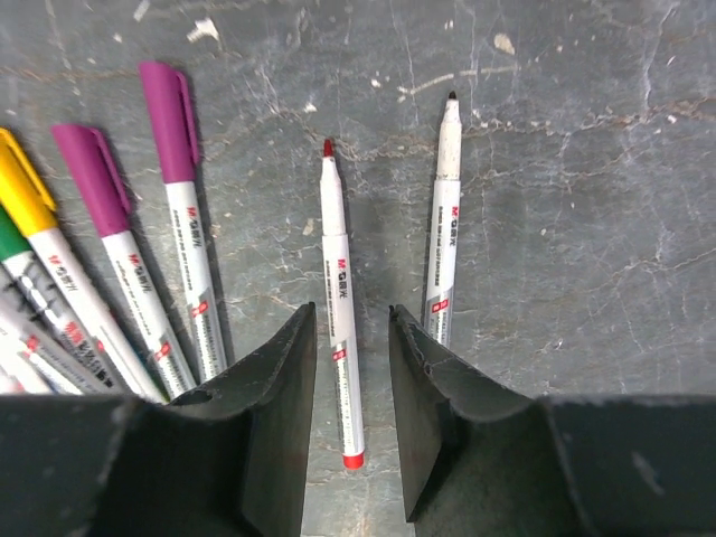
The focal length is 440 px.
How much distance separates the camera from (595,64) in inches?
6.57

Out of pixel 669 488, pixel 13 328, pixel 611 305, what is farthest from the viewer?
pixel 611 305

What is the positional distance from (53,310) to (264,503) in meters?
0.139

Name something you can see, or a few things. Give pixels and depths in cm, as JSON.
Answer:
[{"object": "uncapped red-tipped white pen", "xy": [339, 302], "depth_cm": 16.9}]

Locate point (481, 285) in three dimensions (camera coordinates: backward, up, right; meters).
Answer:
(-0.181, -0.007, 0.051)

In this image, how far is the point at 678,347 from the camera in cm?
19.2

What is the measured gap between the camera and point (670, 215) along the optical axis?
0.180 meters

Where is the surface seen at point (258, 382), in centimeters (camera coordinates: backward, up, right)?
(-8.4, -2.2, -1.9)

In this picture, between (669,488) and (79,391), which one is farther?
(79,391)

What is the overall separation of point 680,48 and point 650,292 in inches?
3.82

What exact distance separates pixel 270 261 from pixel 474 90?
0.103 metres

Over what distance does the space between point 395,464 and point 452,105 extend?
0.499 feet

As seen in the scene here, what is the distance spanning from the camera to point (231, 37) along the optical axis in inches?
6.20

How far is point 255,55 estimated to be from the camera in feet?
0.522

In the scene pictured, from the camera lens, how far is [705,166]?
177 millimetres

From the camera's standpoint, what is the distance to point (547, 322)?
7.31 inches

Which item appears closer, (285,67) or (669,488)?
(669,488)

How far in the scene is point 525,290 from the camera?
18.2 cm
